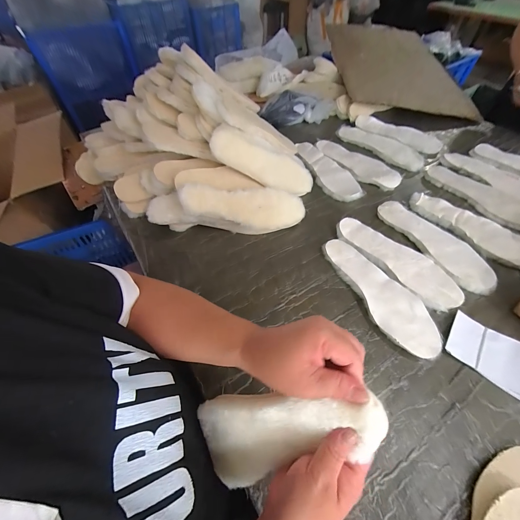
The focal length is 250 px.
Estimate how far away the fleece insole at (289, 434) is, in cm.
26.8
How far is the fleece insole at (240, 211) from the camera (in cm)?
56.7
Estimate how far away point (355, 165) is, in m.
0.737
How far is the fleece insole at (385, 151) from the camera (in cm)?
80.1
